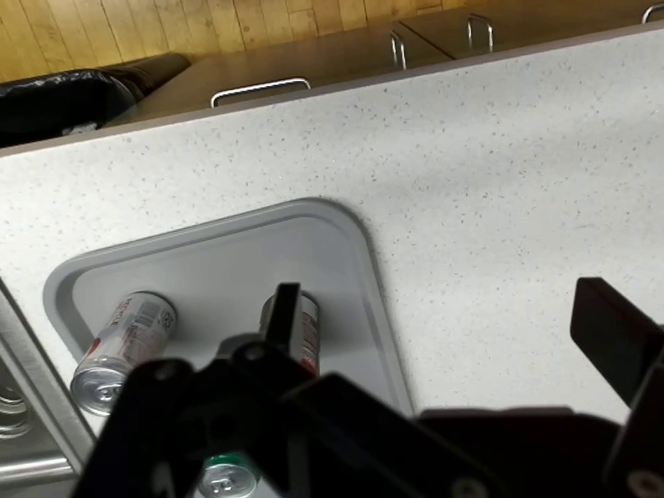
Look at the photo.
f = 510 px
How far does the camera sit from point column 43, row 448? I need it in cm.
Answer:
around 59.5 centimetres
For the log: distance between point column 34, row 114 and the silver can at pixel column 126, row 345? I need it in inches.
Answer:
around 18.2 inches
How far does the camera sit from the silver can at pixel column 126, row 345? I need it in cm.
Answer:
around 41.6 centimetres
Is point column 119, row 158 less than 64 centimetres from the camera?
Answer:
yes
